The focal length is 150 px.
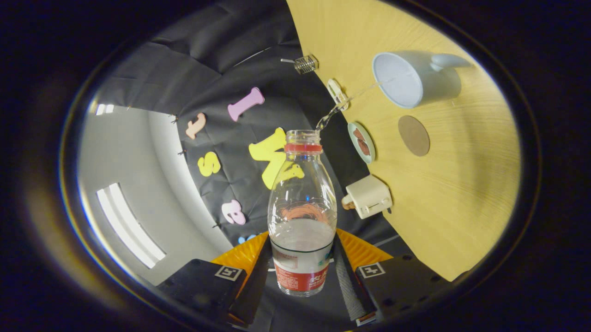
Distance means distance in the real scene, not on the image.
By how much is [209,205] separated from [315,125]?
1216mm

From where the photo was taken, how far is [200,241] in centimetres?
126.5

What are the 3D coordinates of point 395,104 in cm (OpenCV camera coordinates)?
(18.8, -15.2, 22.7)

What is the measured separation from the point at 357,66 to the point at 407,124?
0.196m

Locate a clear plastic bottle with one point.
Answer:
[302, 207]

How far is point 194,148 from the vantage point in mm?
1121

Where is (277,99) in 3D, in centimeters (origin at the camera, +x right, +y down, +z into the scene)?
(-13.7, -51.4, 83.6)

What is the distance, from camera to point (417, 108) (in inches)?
6.56

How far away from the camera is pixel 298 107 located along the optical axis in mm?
816

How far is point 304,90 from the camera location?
2.554 feet

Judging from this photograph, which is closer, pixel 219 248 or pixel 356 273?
pixel 356 273

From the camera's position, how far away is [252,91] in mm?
865

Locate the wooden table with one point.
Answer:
(452,207)

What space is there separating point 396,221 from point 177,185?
201.2 cm

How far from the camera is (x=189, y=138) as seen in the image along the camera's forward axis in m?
1.112

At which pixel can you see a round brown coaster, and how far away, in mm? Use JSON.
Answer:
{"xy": [413, 135], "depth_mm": 219}

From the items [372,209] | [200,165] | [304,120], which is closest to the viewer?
[372,209]

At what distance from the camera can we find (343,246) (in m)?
0.102

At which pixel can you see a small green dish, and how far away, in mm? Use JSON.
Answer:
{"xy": [361, 142], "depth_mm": 544}

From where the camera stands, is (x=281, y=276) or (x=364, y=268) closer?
(x=364, y=268)

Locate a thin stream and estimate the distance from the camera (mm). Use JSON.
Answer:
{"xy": [351, 99], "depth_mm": 446}

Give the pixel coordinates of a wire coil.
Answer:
(305, 63)

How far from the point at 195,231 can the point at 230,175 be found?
3.272 ft
